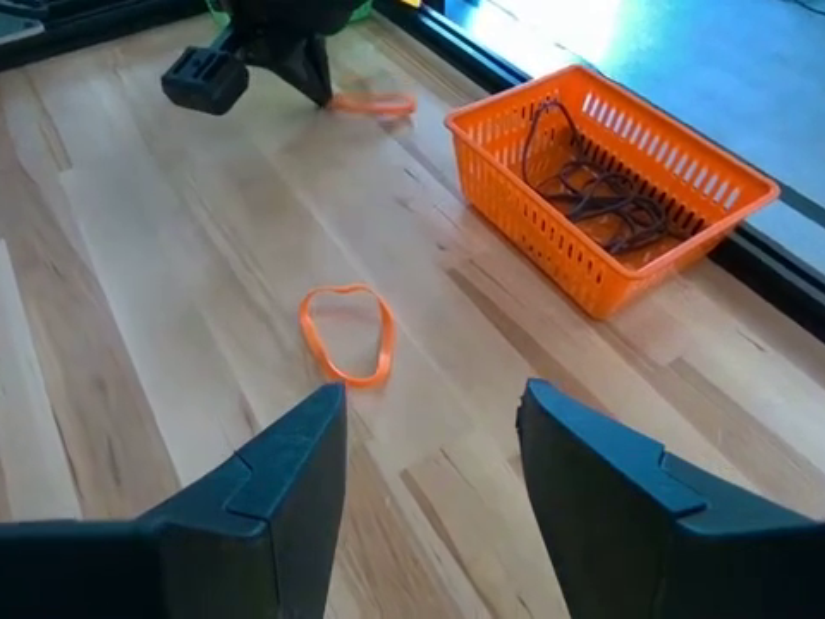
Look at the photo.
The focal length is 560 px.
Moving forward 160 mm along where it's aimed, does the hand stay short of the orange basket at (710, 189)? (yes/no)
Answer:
Yes.
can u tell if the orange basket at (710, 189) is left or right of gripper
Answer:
right
